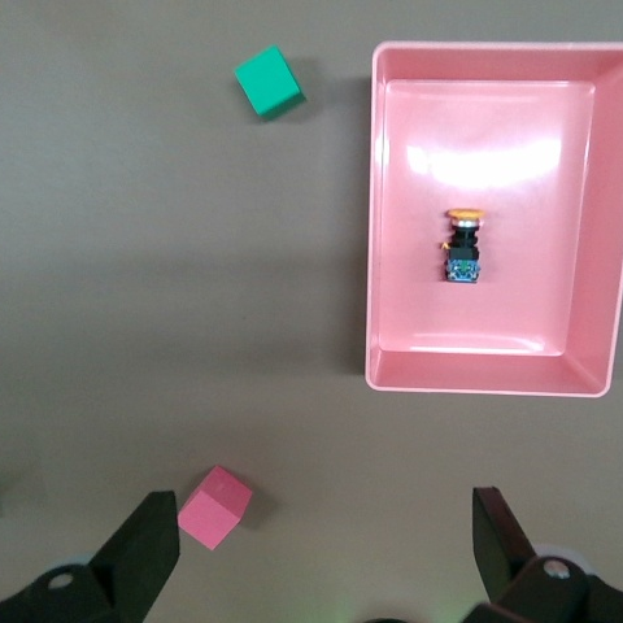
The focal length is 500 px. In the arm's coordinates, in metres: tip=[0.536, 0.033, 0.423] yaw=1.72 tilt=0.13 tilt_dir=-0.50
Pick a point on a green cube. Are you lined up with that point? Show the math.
Green cube: at (268, 81)
Going straight down, the gripper lands at: (372, 299)
Offset right in the picture ≈ -0.102 m
Offset up in the picture ≈ 0.209 m
Picture right, in the arm's axes = (cos(yaw), sin(yaw)) = (cos(1.72), sin(1.72)) = (-0.149, 0.989)
Picture up, in the arm's axes = (-sin(yaw), cos(yaw)) = (-0.989, -0.149)
Move = offset right × picture right + offset up × picture up = -0.102 × (-0.149, 0.989) + 0.209 × (-0.989, -0.149) = (-0.192, -0.132) m
Goal = tip + move = (0.536, 0.033) + (-0.192, -0.132) = (0.344, -0.099) m
Distance to move = √((-0.192)² + (-0.132)²) = 0.233 m
Lined up (within 0.02 m)? 0.233 ≥ 0.02, so no
